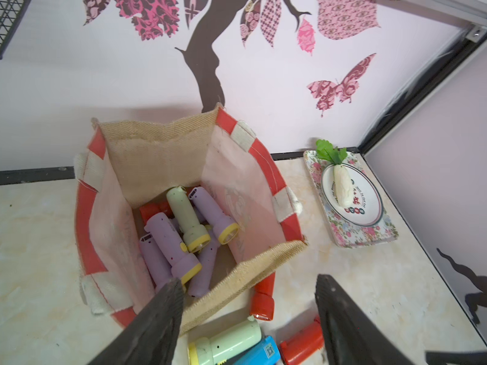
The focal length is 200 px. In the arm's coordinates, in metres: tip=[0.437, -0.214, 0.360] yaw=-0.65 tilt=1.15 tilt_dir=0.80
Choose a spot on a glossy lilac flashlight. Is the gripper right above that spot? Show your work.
Glossy lilac flashlight: pixel (159, 266)
Spot straight below the gripper: (197, 330)
Error right in the picture ≈ -0.082 m
Error up in the picture ≈ 0.081 m
Picture right, in the arm's axes = (cos(yaw), sin(yaw)) = (cos(-0.65), sin(-0.65)) = (0.796, -0.605)
Picture up, in the arm's axes = (-sin(yaw), cos(yaw)) = (0.605, 0.796)
Move = error right × picture right + error up × picture up = -0.082 × (0.796, -0.605) + 0.081 × (0.605, 0.796) = (-0.016, 0.114) m
New position = tip + move = (0.437, -0.214) + (-0.016, 0.114) = (0.421, -0.100) m
Distance to move = √((-0.016)² + 0.114²) = 0.115 m
Lined up (within 0.02 m)? 0.115 ≥ 0.02, so no
